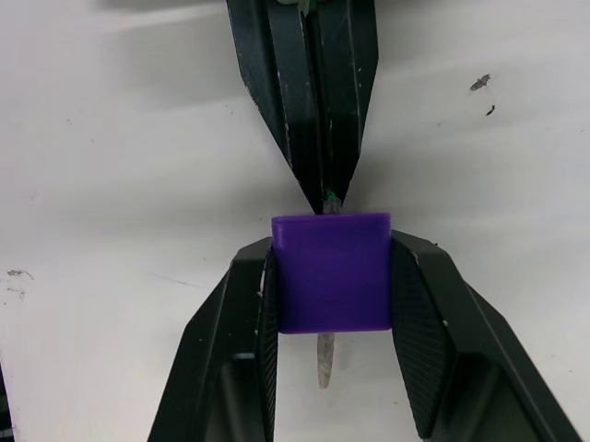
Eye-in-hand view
will need to grip the purple block, how wide is it
(Unit: m) Digits only. 0.026
Estimate the distance from the camera to the purple block. (Unit: m) Digits only. 0.084
